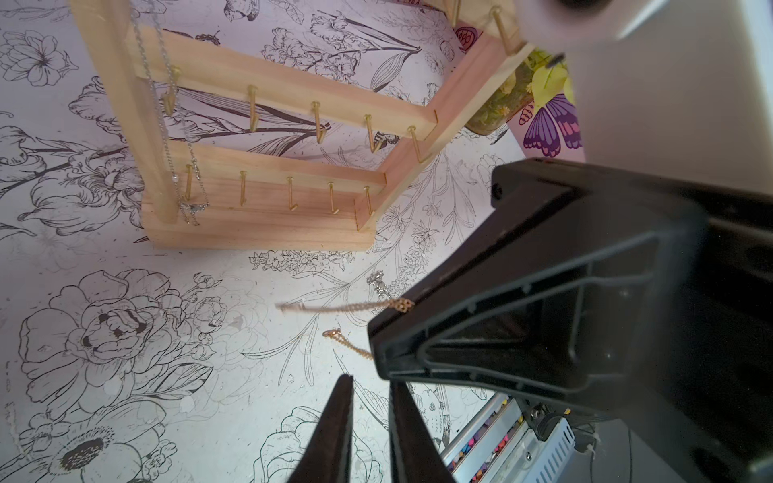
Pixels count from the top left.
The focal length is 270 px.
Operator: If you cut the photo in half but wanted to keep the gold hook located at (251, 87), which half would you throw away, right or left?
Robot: Right
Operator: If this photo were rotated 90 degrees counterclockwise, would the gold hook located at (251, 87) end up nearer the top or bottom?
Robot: Bottom
